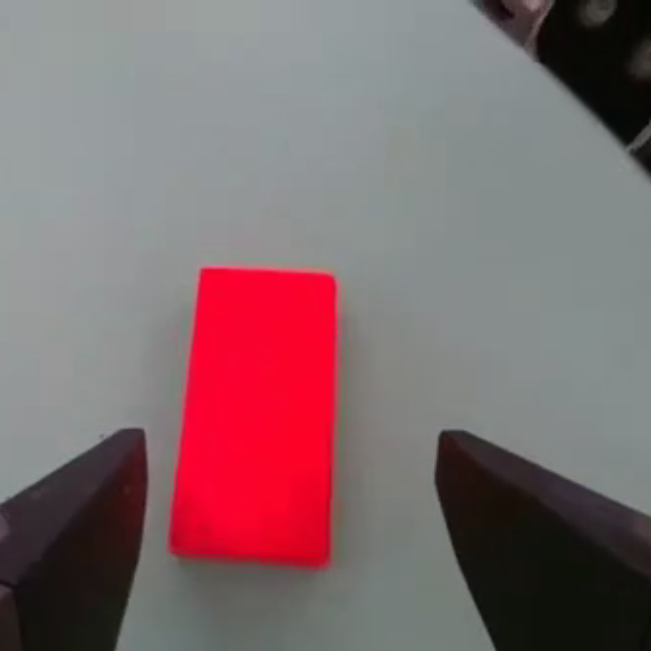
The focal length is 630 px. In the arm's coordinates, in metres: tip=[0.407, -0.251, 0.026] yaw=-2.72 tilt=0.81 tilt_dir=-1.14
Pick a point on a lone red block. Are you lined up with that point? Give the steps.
Lone red block: at (258, 414)
Where the gripper would land if lowered straight down: (284, 493)
Gap right in the image ≈ -0.005 m
Gap up in the image ≈ 0.016 m
Image right, in the arm's axes = (cos(yaw), sin(yaw)) = (cos(-2.72), sin(-2.72)) = (-0.912, -0.409)
Image up, in the arm's axes = (-sin(yaw), cos(yaw)) = (0.409, -0.912)
Move = gap right × image right + gap up × image up = -0.005 × (-0.912, -0.409) + 0.016 × (0.409, -0.912) = (0.011, -0.013) m
Goal = tip + move = (0.407, -0.251) + (0.011, -0.013) = (0.418, -0.264) m
Length of the move = √(0.011² + (-0.013)²) = 0.017 m
Lined up (within 0.02 m)? 0.017 < 0.02, so yes
